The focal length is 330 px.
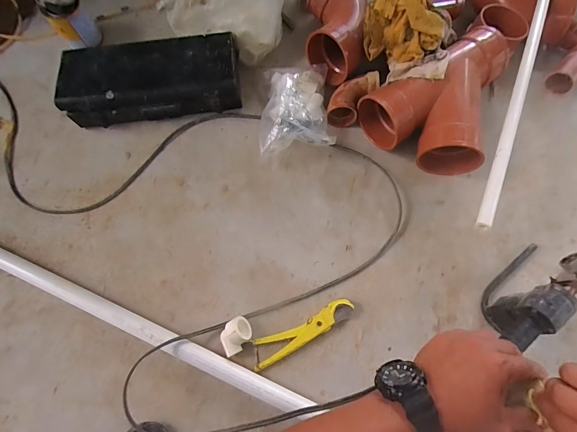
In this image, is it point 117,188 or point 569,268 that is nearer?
point 569,268

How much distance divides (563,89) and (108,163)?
100.9 centimetres

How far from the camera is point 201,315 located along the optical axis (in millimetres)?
604

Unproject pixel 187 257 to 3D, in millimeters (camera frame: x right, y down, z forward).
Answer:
(-197, 81, 641)

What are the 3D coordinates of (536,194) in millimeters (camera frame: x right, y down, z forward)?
(513, -44, 679)

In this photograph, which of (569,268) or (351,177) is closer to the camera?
(569,268)

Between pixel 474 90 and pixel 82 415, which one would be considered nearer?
pixel 82 415

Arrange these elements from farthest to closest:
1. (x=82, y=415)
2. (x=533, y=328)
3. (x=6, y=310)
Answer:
(x=6, y=310)
(x=82, y=415)
(x=533, y=328)

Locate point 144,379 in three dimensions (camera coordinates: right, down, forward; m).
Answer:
(-0.247, 0.282, 0.564)

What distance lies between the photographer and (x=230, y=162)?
712 mm

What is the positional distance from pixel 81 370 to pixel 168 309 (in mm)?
180

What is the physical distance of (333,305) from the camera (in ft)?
1.94

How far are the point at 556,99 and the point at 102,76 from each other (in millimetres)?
991

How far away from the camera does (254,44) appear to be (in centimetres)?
73.2

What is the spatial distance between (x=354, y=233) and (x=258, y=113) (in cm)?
34.9

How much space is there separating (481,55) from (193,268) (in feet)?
2.32

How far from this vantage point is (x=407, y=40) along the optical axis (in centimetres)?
65.5

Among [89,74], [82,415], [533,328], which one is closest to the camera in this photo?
[533,328]

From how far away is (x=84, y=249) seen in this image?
65.9 cm

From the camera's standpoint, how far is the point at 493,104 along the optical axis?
2.450ft

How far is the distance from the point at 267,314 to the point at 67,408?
0.38m

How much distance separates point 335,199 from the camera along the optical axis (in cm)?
67.7

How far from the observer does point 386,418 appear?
0.30 meters
